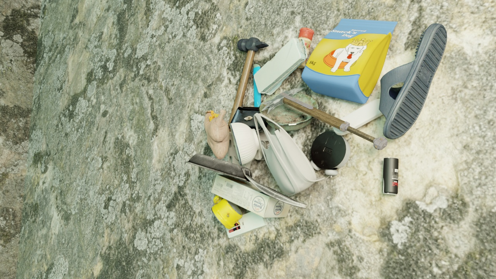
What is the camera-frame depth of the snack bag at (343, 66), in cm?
87.3
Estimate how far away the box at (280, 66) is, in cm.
100.3
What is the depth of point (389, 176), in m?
0.766
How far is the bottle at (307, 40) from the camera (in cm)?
100.0
